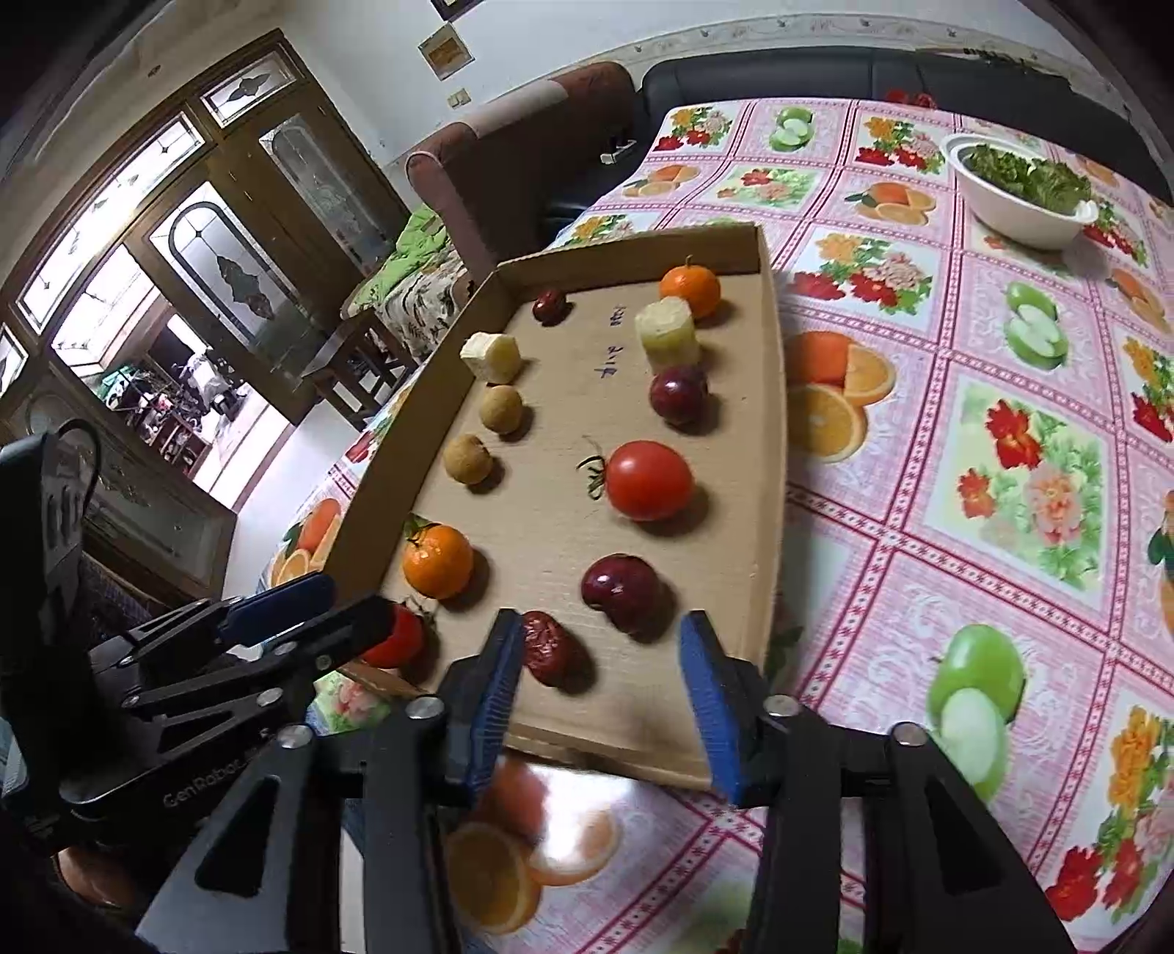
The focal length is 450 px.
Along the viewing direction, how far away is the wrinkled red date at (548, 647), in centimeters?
The camera is separated from the wrinkled red date at (548, 647) by 15.7 centimeters.
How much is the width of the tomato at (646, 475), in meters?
From the image, the width of the tomato at (646, 475) is estimated at 0.034 meters.
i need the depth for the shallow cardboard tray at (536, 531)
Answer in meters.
The camera sees the shallow cardboard tray at (536, 531) at a depth of 0.209 meters.
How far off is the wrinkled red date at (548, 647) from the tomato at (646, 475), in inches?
The wrinkled red date at (548, 647) lies at a distance from the tomato at (646, 475) of about 2.9 inches.
